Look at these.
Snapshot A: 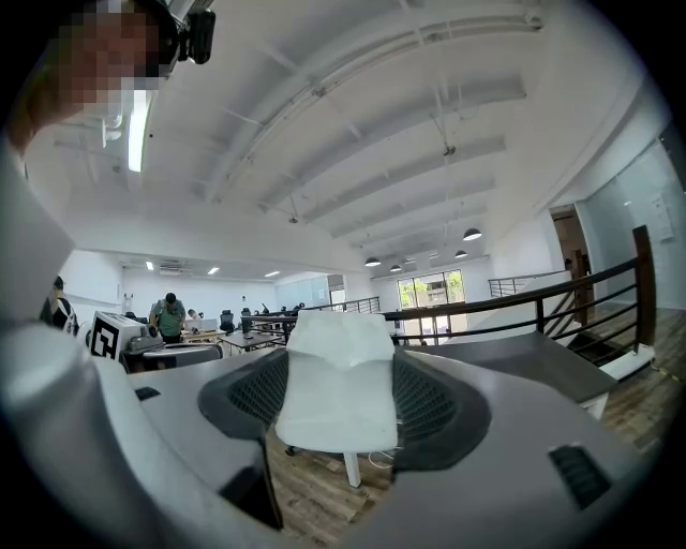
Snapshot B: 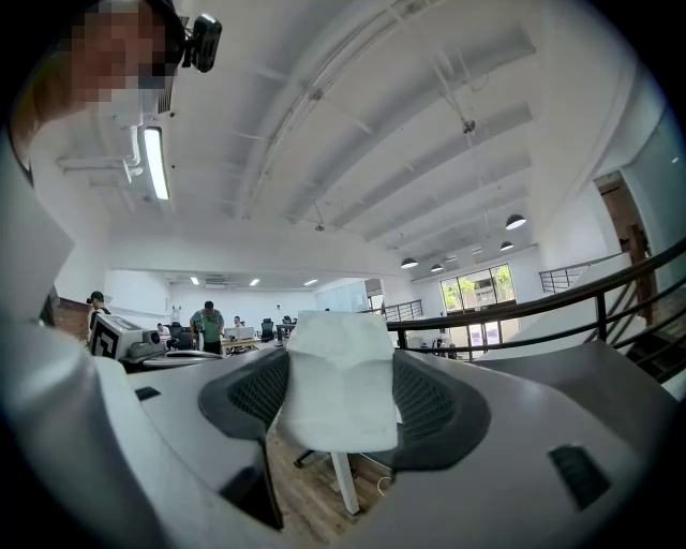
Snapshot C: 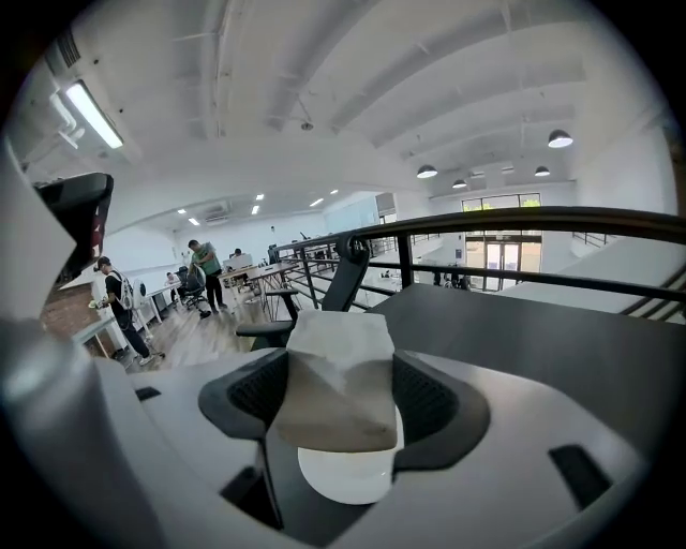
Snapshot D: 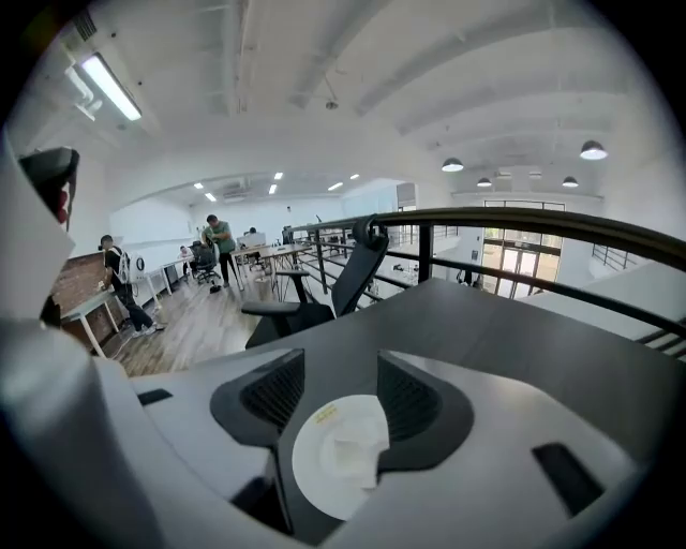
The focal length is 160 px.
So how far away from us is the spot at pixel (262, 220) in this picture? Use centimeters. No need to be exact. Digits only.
700

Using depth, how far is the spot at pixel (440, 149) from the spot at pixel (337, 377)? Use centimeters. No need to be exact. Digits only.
693

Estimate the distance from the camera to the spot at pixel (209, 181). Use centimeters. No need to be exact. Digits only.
237

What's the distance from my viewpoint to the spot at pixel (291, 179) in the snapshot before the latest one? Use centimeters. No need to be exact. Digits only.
328

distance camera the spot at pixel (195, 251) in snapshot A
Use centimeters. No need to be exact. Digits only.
257

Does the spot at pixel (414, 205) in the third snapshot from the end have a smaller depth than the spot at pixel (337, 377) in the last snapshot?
no

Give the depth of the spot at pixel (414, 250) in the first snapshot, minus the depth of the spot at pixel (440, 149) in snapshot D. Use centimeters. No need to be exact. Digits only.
301

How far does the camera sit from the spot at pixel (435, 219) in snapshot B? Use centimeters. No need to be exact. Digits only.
499

